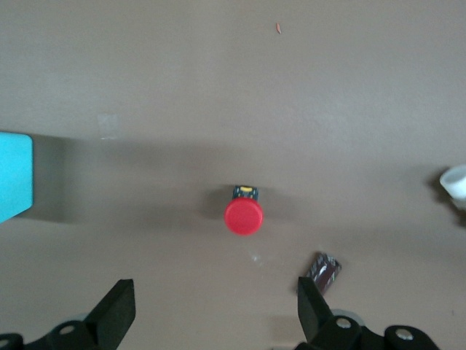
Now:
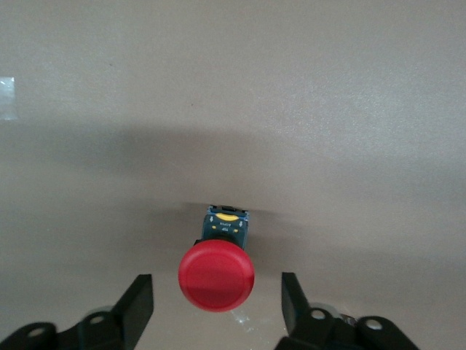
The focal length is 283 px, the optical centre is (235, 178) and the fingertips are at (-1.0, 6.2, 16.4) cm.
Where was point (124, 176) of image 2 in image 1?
[183, 170]
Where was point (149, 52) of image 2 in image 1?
[196, 96]
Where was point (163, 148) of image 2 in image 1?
[206, 152]
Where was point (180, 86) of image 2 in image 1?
[215, 115]
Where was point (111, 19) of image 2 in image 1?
[173, 79]
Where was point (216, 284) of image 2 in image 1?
[243, 220]
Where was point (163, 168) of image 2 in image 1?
[207, 165]
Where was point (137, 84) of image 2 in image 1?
[189, 115]
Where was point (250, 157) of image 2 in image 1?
[258, 155]
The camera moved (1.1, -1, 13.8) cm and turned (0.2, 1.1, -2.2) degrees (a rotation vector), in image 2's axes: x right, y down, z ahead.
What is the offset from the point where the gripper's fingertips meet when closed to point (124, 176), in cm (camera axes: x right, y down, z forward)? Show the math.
In image 1: (183, 170)
Lens distortion: small
Corrected for the turn = (183, 170) rotated by (-0.2, -1.1, 2.2) degrees = (178, 169)
Disparity in x = 178 − 124 = 54 px
Pixels from centre = 178 − 235 = -57 px
Depth = (focal length × move right − pixels from centre × move ahead) ÷ disparity = (283 × 1.1 − (-57) × 13.8) ÷ 54 = (311.3 − (-786.6)) ÷ 54 = 1097.9 ÷ 54 = 20.3 cm
Right of the camera = (x − centre x) × depth ÷ focal length = (124 − 235) × 20.3 ÷ 283 = -8.0 cm
Down from the camera = (y − centre y) × depth ÷ focal length = (176 − 178) × 20.3 ÷ 283 = -0.1 cm
Offset = (right, down, depth) − fingertips = (-8.0, -0.1, 20.3) − (-1.0, 6.2, 16.4) = (-7.0, -6.3, 3.9) cm
Between the fingers? no
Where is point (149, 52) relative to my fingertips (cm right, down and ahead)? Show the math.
In image 1: (196, 96)
Lens distortion: small
Corrected for the turn = (196, 96) rotated by (-0.2, -1.1, 2.2) degrees = (194, 95)
Disparity in x = 194 − 149 = 45 px
Pixels from centre = 194 − 235 = -41 px
Depth = (focal length × move right − pixels from centre × move ahead) ÷ disparity = (283 × 1.1 − (-41) × 13.8) ÷ 45 = (311.3 − (-565.8)) ÷ 45 = 877.1 ÷ 45 = 19.5 cm
Right of the camera = (x − centre x) × depth ÷ focal length = (149 − 235) × 19.5 ÷ 283 = -5.9 cm
Down from the camera = (y − centre y) × depth ÷ focal length = (52 − 178) × 19.5 ÷ 283 = -8.7 cm
Offset = (right, down, depth) − fingertips = (-5.9, -8.7, 19.5) − (-1.0, 6.2, 16.4) = (-4.9, -14.9, 3.1) cm
Between the fingers? no
